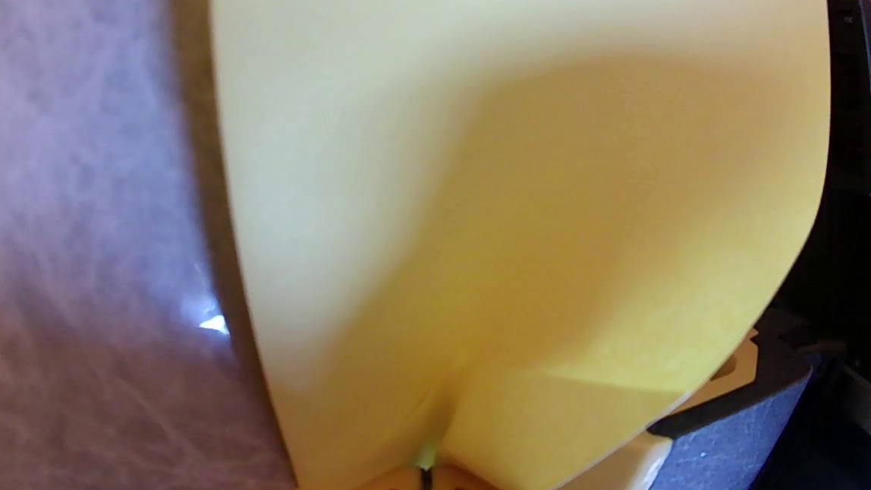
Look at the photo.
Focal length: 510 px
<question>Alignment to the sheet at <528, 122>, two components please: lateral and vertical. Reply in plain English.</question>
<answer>To center the sheet at <528, 122> on the tool axis, the gripper moves 2.1 cm to the right and 6.5 cm up.</answer>
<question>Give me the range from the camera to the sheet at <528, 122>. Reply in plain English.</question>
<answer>The scene depth at the sheet at <528, 122> is 6.6 cm.</answer>
